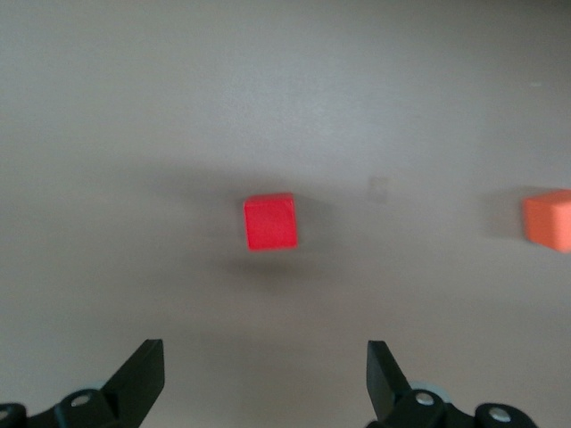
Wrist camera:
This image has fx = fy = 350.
Query: if the hand moves 80 millimeters straight ahead, does it still fall short of the block @ (546, 211)
Reply YES or NO.
Result: YES
Query: Where does the block @ (546, 211) lie vertically with respect to the gripper's line of approach, according to the wrist camera? I need it in mm.
Result: Up by 52 millimeters
Query: Determine whether the block @ (546, 211) is positioned to the right of the gripper in the frame. Reply YES or NO.
Result: YES
